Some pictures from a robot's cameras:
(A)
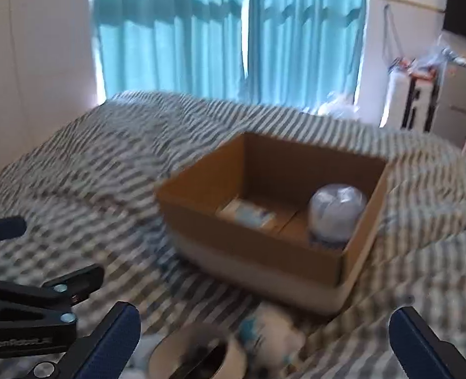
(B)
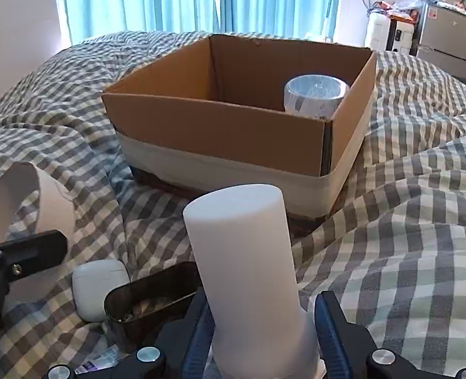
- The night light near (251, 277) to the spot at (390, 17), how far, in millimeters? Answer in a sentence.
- The Euclidean distance from the night light near (251, 277) to the spot at (390, 17) measures 1996 millimeters.
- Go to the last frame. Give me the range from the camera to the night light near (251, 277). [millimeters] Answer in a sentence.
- Seen from the camera, the night light near (251, 277) lies at a depth of 89 millimeters.
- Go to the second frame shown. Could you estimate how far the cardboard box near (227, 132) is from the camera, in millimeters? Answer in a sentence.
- Relative to the camera, the cardboard box near (227, 132) sits at a depth of 217 millimeters.
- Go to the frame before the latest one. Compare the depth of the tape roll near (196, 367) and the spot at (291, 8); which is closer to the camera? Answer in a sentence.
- Of the spot at (291, 8) and the tape roll near (196, 367), the one nearer the lens is the tape roll near (196, 367).
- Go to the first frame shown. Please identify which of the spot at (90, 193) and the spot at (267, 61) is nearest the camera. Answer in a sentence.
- Of the spot at (90, 193) and the spot at (267, 61), the camera is closer to the spot at (90, 193).
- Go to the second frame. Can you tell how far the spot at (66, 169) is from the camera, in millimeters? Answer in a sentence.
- The distance between the camera and the spot at (66, 169) comes out to 278 millimeters.
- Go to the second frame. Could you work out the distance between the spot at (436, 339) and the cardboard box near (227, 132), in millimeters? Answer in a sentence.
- A straight line from the spot at (436, 339) to the cardboard box near (227, 132) would be 181 millimeters long.
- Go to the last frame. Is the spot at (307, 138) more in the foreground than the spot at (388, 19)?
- yes
